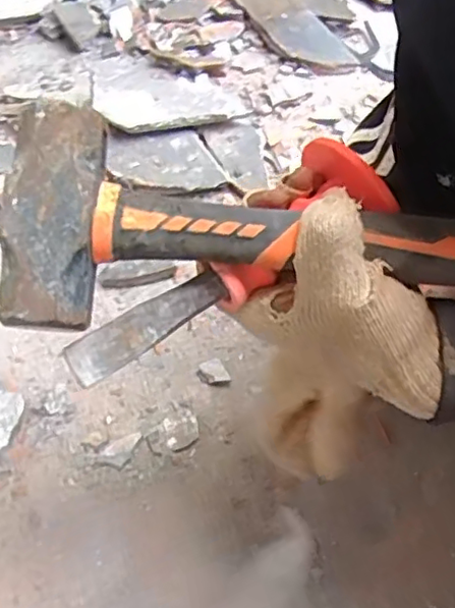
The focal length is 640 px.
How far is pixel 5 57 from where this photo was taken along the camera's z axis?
0.89 metres

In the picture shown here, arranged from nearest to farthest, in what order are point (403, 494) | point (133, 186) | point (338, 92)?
point (403, 494)
point (133, 186)
point (338, 92)

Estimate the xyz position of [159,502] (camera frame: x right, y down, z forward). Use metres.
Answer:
(-0.051, 0.156, 0.516)

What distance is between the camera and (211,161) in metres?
0.72

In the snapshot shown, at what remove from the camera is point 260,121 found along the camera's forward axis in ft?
2.60

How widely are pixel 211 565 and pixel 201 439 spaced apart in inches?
4.06

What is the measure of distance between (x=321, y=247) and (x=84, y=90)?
2.187 ft

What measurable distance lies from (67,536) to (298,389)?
221 millimetres

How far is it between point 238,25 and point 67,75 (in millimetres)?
252

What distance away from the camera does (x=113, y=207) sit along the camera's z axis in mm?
289

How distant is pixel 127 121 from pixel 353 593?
54.6 cm

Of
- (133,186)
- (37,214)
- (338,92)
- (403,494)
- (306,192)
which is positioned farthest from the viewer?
(338,92)

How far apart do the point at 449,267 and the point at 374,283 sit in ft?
0.14

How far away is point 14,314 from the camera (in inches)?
11.02

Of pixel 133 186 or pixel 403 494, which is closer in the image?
pixel 403 494

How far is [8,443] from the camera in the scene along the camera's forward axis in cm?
54.1

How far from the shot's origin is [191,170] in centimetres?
72.0

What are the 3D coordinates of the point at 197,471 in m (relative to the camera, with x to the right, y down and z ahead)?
(-0.022, 0.135, 0.529)

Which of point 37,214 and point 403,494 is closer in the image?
point 37,214

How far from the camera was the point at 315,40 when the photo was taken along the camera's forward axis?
2.874 ft

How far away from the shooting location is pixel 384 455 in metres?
0.52

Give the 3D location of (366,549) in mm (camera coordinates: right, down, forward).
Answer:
(108, 186, 481)
